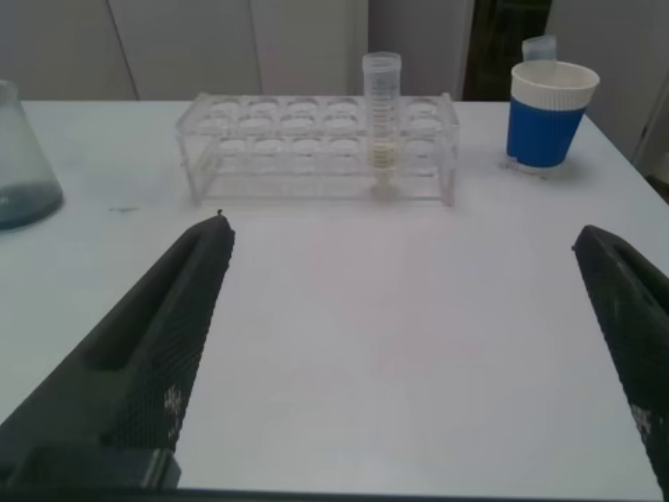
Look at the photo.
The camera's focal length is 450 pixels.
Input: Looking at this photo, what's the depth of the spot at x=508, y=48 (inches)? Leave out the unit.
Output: 101.6
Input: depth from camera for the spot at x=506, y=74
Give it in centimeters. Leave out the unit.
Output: 256.9
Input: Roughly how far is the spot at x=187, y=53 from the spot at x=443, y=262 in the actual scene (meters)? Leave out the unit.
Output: 1.277
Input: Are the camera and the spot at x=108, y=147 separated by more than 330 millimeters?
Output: Yes
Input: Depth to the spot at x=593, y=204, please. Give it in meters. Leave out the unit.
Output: 0.400
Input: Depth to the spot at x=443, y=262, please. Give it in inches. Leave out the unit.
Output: 13.7
